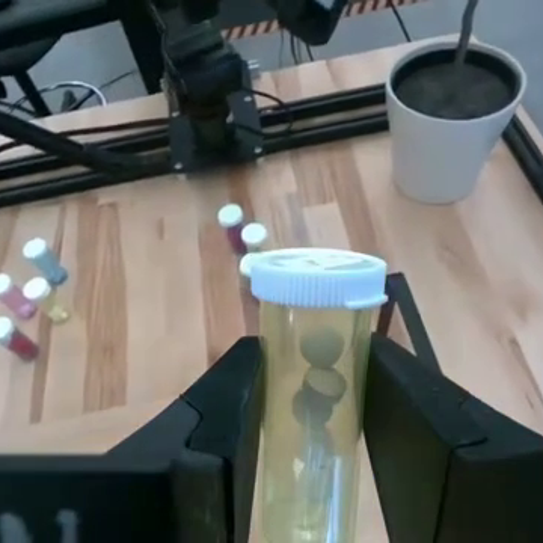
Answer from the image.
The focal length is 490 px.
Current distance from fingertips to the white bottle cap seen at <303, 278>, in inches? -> 0.9 inches
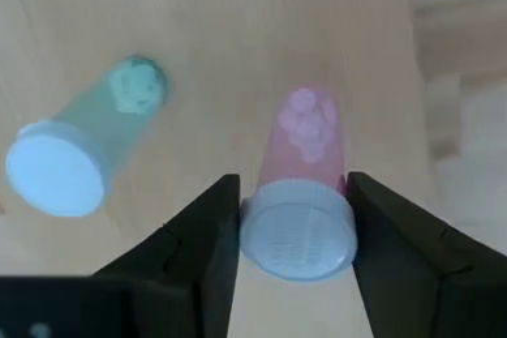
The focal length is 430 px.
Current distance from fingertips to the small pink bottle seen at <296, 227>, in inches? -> 0.9 inches
